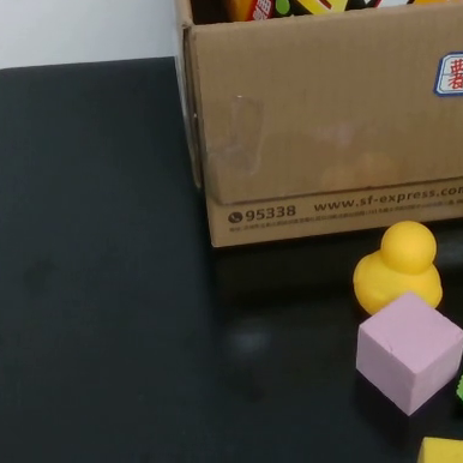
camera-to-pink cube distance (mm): 350
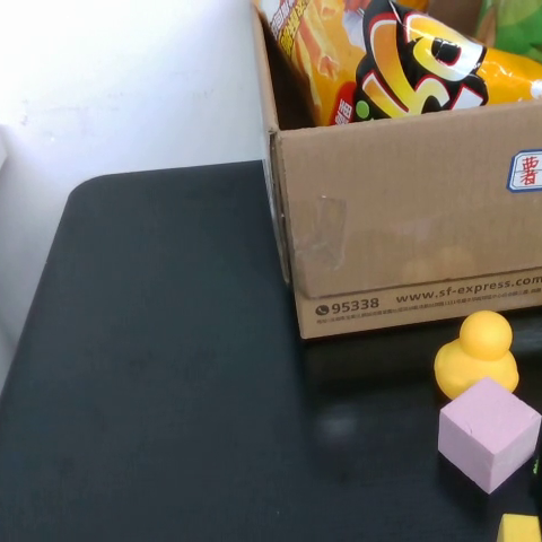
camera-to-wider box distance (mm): 384
